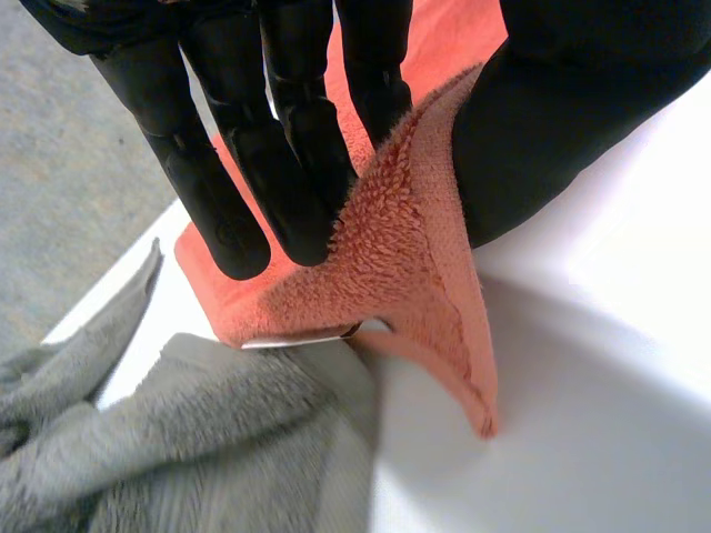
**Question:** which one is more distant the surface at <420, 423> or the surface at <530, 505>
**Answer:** The surface at <420, 423>

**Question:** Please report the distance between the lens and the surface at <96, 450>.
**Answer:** Approx. 176 mm

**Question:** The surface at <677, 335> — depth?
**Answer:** Approx. 119 mm

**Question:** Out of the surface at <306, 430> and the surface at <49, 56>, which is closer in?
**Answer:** The surface at <306, 430>

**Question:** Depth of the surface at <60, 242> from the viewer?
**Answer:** Approx. 568 mm

